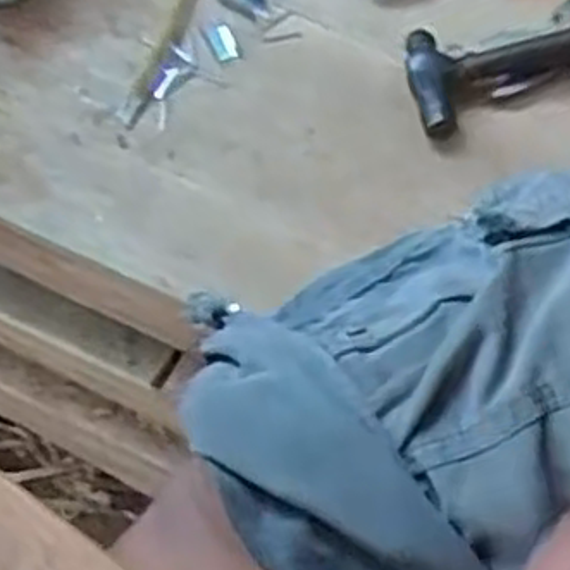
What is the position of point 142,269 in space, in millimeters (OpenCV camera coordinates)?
(-64, -6, 515)

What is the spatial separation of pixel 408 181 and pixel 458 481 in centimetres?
19.6

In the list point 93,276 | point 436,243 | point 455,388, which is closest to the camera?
point 455,388

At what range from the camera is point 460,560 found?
37.7cm

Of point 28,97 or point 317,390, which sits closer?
point 317,390

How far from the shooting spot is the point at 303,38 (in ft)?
1.88

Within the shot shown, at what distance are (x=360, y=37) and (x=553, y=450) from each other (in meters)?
0.27

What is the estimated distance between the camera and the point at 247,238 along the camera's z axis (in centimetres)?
52.6

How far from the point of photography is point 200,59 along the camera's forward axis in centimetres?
56.5

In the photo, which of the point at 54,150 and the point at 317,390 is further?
the point at 54,150

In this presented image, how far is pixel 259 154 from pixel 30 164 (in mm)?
108

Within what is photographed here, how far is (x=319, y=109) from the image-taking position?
0.55 m

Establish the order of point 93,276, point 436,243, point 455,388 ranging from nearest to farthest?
point 455,388, point 436,243, point 93,276

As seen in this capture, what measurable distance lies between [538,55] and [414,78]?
6.2 centimetres

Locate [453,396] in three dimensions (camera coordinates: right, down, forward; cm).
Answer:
(5.9, 3.9, 38.1)

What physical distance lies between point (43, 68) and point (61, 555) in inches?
12.31

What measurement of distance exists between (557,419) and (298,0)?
28.9 centimetres

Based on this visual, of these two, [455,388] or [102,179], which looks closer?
[455,388]

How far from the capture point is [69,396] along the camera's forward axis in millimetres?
626

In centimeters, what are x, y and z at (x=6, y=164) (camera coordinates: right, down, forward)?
(-13.1, -5.5, 54.9)

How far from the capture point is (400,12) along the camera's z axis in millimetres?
570

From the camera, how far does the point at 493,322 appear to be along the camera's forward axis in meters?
0.38

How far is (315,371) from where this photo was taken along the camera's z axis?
396 mm
